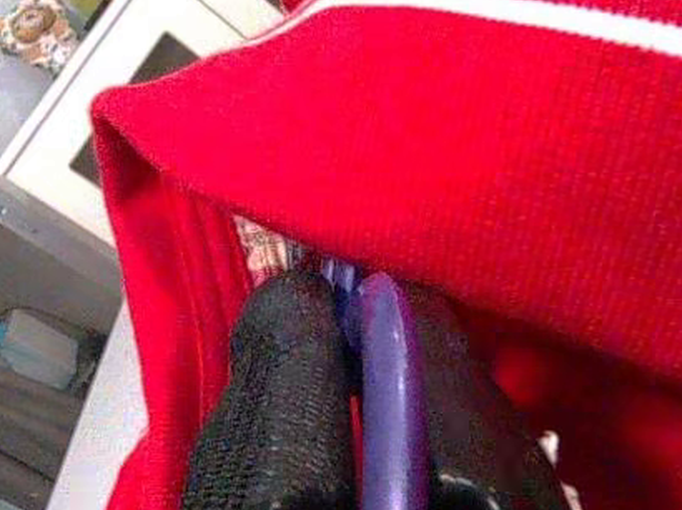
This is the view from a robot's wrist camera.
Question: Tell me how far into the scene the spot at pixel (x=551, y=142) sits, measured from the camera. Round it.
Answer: Around 0.08 metres.

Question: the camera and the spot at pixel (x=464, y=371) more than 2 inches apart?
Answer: yes

